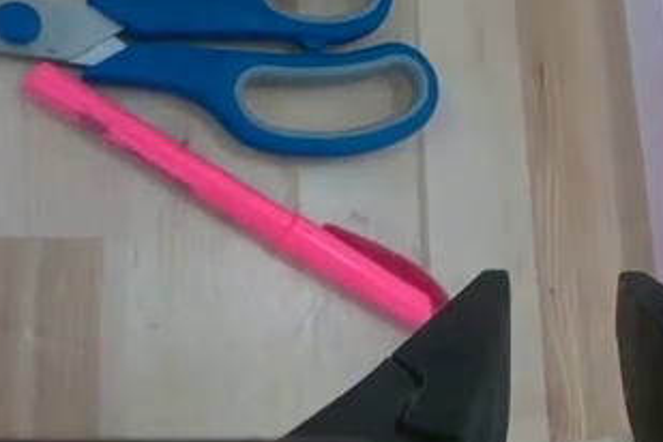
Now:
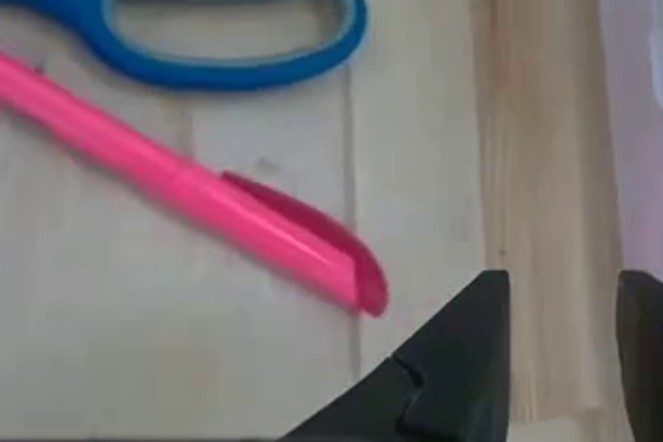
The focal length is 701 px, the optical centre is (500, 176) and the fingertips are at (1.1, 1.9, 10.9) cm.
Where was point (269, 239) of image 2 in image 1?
[359, 278]
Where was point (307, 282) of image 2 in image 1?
[388, 315]
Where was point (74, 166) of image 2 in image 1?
[211, 220]
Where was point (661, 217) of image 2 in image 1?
out of view
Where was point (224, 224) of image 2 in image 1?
[324, 266]
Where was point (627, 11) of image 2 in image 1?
[657, 76]
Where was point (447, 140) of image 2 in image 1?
[504, 192]
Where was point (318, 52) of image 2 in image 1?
[401, 122]
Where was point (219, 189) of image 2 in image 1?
[320, 238]
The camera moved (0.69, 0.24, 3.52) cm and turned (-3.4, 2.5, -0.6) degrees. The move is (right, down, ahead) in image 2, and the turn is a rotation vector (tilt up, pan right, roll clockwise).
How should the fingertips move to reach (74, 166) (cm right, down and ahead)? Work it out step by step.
Match in image 1: (211, 220)
Lens distortion: small
Corrected for the turn = (211, 220) rotated by (3.4, -2.5, 0.6) degrees = (175, 176)
Disparity in x = 175 - 74 = 101 px
Pixels from centre = 175 - 500 = -325 px
Depth = (focal length × move right - pixels from centre × move ahead) / disparity = (701 × 0.69 - (-325) × 3.52) / 101 = (483.69 - (-1144)) / 101 = 1627.69 / 101 = 16.1 cm
Right of the camera = (x - centre x) × depth / focal length = (74 - 500) × 16.1 / 701 = -9.8 cm
Down from the camera = (y - centre y) × depth / focal length = (166 - 176) × 16.1 / 701 = -0.2 cm
Offset = (right, down, depth) - fingertips = (-9.8, -0.2, 16.1) - (1.1, 1.9, 10.9) = (-10.9, -2.1, 5.2) cm
Is that point where the fingertips would close? no
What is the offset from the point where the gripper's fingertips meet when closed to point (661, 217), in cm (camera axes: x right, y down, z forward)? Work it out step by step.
Match in image 1: out of view, so can't triangulate
Depth by eye ≈ 22.9 cm
Right of the camera = (x - centre x) × depth / focal length = (661 - 500) × 22.9 / 701 = 5.3 cm
Down from the camera = (y - centre y) × depth / focal length = (217 - 176) × 22.9 / 701 = 1.3 cm
Offset = (right, down, depth) - fingertips = (5.3, 1.3, 22.9) - (1.1, 1.9, 10.9) = (4.2, -0.6, 12.0) cm
Is that point where the fingertips would close? no
